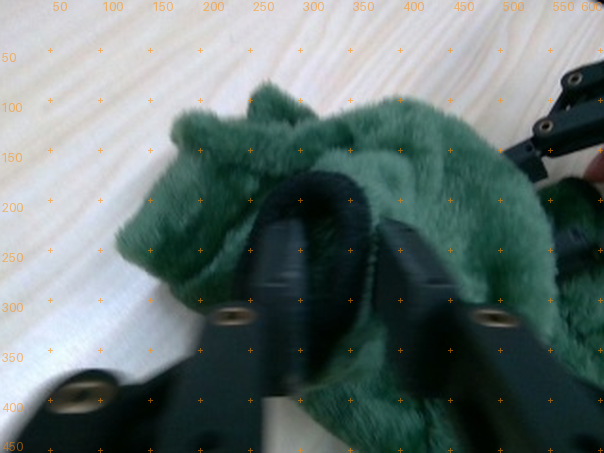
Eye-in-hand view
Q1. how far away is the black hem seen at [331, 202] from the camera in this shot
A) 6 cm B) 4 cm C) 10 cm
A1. C) 10 cm

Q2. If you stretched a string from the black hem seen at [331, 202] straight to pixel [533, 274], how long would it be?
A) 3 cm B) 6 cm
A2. B) 6 cm

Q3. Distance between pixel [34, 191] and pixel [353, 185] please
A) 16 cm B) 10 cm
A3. A) 16 cm

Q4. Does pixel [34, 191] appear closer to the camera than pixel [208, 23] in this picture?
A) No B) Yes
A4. B) Yes

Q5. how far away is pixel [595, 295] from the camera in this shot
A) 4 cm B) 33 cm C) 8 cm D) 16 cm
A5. D) 16 cm

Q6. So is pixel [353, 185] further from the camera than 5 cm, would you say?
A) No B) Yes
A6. B) Yes

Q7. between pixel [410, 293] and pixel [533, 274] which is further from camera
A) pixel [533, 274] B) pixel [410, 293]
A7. A) pixel [533, 274]

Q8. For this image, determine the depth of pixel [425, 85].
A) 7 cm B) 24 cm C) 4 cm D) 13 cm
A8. B) 24 cm

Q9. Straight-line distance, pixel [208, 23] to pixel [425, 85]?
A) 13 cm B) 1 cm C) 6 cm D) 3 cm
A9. A) 13 cm

